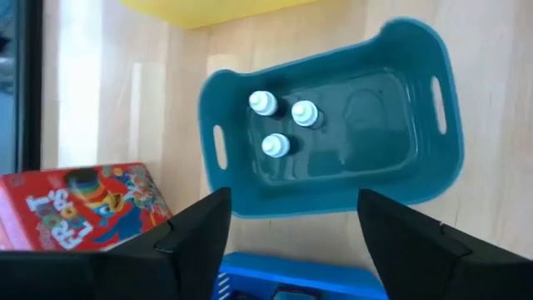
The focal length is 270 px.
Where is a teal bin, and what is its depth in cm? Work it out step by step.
Pixel: (433, 170)
Edge pixels: (202, 146), (457, 102)
Apparent size = sqrt((457 - 202)^2 + (146 - 102)^2) = 259 px
True size ≈ 15.9 cm
Depth = focal length * true size / apparent size = 270 * 15.9 / 259 = 16.6 cm
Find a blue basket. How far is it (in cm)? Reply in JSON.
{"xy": [291, 279], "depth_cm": 17.4}
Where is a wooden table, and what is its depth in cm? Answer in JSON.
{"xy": [125, 108], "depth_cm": 29.2}
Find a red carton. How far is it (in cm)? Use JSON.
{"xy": [79, 207], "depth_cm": 20.2}
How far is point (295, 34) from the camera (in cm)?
22.7
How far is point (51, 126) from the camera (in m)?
0.333
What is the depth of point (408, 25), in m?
0.149
